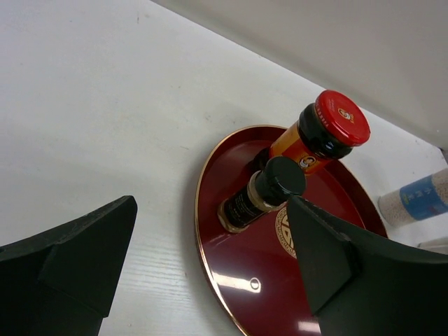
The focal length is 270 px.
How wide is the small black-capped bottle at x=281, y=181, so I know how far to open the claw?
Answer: about 3.5cm
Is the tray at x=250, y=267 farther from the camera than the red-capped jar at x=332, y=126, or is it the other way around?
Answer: the tray
